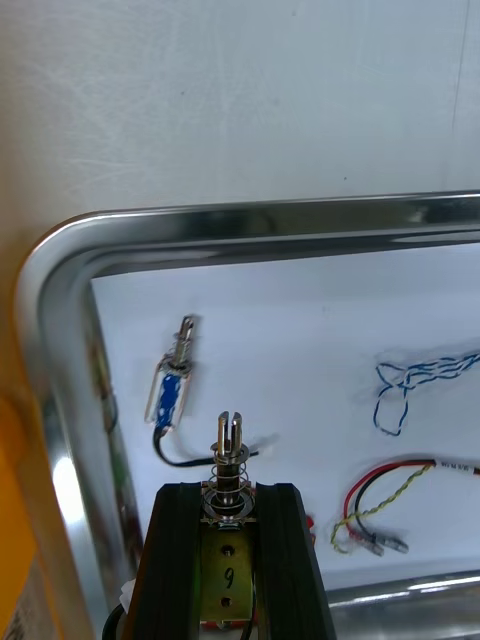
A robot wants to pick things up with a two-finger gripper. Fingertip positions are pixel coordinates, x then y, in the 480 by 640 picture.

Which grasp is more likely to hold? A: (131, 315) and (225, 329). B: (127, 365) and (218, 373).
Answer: B

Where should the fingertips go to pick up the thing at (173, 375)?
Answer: [[115, 388], [219, 400]]

